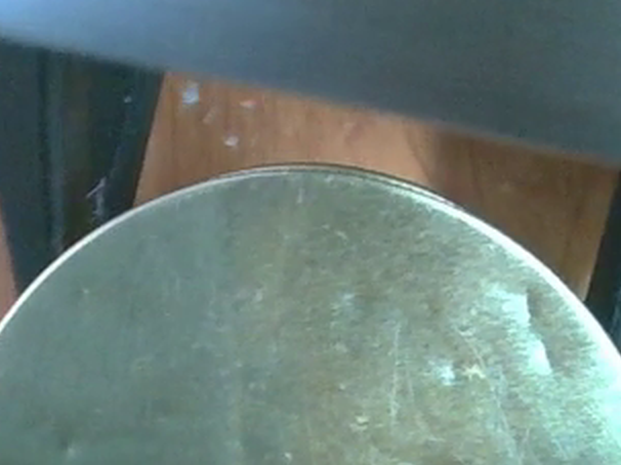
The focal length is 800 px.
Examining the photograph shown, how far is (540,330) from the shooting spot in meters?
0.09

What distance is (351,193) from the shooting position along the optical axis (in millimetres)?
92

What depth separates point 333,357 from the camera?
9.0 cm

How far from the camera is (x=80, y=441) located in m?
0.09

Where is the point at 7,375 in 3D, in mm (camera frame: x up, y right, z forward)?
(-16, -34, 90)

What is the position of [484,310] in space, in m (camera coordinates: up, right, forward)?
(-0.009, 0.019, 0.090)

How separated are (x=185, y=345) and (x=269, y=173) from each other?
0.02 meters

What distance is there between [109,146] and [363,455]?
7.2cm

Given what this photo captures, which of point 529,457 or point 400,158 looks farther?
point 400,158

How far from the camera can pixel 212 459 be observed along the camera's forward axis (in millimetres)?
89

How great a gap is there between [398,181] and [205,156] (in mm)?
73

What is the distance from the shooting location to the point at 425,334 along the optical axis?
9.0cm

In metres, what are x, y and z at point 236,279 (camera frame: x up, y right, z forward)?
(-0.005, -0.008, 0.091)

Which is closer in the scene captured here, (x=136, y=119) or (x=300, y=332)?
(x=300, y=332)

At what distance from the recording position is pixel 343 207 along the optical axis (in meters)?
0.09

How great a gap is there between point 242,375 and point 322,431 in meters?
0.01

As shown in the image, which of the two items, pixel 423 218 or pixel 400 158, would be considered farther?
pixel 400 158

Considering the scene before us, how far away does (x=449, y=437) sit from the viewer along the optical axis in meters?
0.09

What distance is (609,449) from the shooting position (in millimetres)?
87
